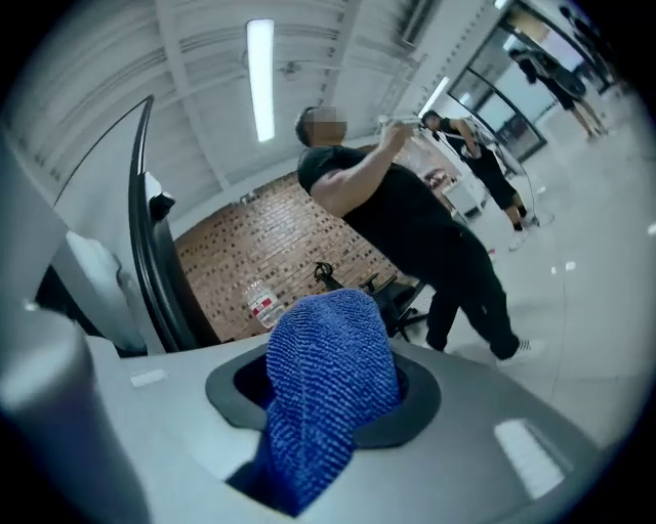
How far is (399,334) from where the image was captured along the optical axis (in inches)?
48.32

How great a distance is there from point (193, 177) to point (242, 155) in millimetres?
630

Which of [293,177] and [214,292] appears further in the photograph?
[293,177]

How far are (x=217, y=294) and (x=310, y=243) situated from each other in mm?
1042

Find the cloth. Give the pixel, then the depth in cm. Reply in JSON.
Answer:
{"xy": [330, 339], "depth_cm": 6.5}

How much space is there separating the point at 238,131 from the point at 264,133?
442 millimetres

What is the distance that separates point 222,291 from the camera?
4.268ft

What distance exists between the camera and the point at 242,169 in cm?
168.9

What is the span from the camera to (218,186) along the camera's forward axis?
1615 mm

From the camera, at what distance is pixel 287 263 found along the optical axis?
1.477 m

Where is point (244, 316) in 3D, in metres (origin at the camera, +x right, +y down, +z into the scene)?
(-0.737, 0.523, 1.276)

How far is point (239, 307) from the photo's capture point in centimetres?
129.0

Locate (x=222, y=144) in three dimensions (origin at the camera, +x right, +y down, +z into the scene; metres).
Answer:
(-1.090, -1.231, 1.243)

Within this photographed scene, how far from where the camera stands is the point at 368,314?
0.079 m

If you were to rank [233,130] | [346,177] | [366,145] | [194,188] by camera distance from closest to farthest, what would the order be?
[346,177] < [233,130] < [194,188] < [366,145]

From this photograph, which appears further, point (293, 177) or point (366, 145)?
point (366, 145)

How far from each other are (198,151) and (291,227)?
4.251 ft

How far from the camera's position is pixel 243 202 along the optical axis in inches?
62.63
